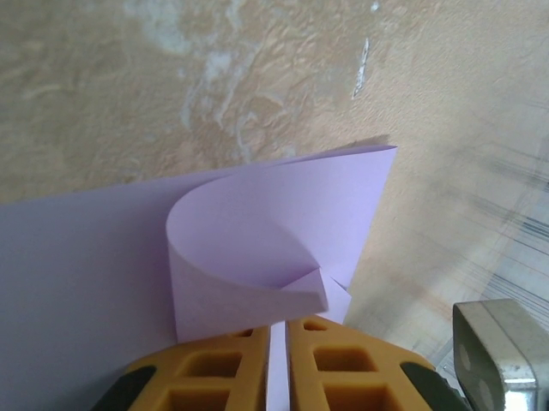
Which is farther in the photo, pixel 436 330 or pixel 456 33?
pixel 436 330

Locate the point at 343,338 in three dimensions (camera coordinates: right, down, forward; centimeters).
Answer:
(1.6, 3.0, 7.3)

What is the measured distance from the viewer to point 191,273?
6.9 cm

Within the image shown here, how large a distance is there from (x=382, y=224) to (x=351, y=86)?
62 millimetres

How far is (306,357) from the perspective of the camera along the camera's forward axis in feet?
0.22

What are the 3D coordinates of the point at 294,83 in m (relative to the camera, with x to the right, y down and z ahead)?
(0.004, -0.022, 0.062)

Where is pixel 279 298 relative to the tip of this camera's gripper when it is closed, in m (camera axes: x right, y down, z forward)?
(0.002, -0.007, 0.002)

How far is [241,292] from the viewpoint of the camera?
84 mm

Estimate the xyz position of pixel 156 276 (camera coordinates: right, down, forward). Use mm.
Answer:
(-21, 14, 62)

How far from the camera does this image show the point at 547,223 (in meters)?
0.53

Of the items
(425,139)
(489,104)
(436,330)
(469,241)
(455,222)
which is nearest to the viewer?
(425,139)

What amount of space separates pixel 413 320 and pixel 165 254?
236mm

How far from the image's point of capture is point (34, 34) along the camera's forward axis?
34 millimetres

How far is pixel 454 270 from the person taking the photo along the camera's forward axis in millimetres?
271

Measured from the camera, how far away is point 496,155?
19.2cm

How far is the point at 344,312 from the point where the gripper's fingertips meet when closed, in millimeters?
50

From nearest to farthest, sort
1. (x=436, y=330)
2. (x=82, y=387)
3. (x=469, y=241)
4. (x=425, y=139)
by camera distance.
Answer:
(x=82, y=387) → (x=425, y=139) → (x=469, y=241) → (x=436, y=330)

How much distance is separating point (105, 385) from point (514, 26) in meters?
0.17

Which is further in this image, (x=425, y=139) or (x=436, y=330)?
(x=436, y=330)

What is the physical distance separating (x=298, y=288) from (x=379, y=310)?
8.8 centimetres

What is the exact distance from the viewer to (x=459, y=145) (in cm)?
14.1

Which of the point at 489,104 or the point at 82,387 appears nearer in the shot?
the point at 82,387

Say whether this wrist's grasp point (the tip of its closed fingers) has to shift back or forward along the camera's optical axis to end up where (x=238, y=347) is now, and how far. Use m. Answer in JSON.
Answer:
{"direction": "back", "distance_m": 0.023}

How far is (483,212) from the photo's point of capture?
0.24 metres

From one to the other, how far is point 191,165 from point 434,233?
15.8cm

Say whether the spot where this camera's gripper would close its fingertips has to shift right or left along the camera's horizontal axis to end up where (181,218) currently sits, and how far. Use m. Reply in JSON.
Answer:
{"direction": "left", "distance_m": 0.017}
